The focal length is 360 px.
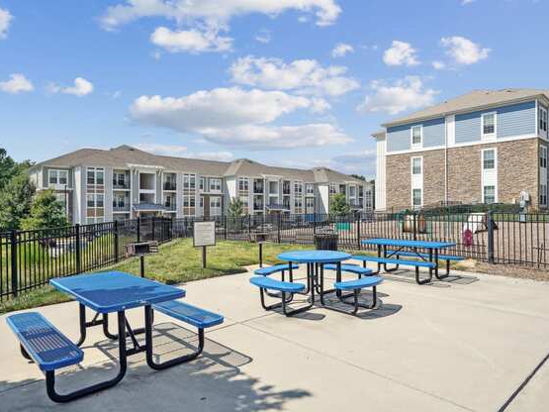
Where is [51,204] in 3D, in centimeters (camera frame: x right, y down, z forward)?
(-2035, -13, 3311)

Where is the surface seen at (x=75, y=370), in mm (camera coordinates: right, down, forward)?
(-2324, 1925, 4234)

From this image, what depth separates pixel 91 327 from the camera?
5.77 metres

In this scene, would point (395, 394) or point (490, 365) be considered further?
point (490, 365)

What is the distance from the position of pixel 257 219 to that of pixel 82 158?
3093cm

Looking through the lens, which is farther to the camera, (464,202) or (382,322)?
(464,202)

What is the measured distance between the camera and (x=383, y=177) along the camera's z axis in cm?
4632

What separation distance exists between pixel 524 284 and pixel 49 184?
4796 centimetres

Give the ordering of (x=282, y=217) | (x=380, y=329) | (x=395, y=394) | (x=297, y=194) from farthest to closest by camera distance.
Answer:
(x=297, y=194), (x=282, y=217), (x=380, y=329), (x=395, y=394)

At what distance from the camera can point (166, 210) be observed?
5040 centimetres

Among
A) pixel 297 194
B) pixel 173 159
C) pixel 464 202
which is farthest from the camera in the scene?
pixel 297 194

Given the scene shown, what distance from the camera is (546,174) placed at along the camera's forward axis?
35.4 m

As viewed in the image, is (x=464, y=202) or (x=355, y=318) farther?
(x=464, y=202)

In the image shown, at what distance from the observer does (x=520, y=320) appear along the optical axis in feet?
20.5

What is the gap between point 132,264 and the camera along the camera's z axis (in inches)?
441

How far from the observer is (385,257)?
11.0 metres

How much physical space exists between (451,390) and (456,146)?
37810 mm

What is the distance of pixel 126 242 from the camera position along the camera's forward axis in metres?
14.5

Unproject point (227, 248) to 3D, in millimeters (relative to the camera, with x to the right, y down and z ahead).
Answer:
(-2076, 1838, 15868)

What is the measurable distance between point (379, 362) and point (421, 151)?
38.7 meters

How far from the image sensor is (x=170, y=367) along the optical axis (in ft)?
14.1

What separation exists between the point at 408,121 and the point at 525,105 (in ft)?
35.3

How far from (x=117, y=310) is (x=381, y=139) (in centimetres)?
4760
